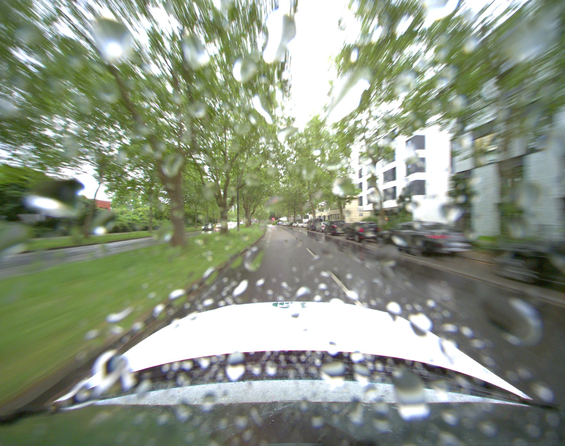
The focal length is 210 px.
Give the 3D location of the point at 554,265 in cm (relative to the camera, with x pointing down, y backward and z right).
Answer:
(88, -428, 544)

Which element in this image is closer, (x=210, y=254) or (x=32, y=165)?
(x=210, y=254)

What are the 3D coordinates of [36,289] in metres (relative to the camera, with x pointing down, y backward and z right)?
(1.27, -4.02, -4.75)

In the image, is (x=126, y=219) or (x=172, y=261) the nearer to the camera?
(x=172, y=261)

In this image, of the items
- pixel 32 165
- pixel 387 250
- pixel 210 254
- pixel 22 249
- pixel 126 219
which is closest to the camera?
pixel 210 254

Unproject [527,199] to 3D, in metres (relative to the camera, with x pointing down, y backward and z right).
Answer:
(-1.67, -16.05, 18.33)

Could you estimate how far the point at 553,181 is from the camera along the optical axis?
14585 millimetres

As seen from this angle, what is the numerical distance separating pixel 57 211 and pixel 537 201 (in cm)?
4999

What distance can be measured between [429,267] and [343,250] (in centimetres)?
451

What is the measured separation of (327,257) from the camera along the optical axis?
9009mm

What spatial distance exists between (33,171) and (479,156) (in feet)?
113

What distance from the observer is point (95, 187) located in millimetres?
20247

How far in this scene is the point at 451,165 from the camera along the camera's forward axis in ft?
75.5

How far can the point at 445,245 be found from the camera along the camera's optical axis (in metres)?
7.75

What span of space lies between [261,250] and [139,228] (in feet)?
115

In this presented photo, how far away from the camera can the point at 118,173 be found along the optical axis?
83.2ft

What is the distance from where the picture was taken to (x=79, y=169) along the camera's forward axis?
61.0 ft

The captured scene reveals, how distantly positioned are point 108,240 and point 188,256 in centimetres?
1748

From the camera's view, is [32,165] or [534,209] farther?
[32,165]

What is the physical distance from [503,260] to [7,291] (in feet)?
36.7

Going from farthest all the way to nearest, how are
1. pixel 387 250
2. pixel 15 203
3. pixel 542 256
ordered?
pixel 15 203
pixel 387 250
pixel 542 256

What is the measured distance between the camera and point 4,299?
13.1 feet

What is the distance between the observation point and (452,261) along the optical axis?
755cm
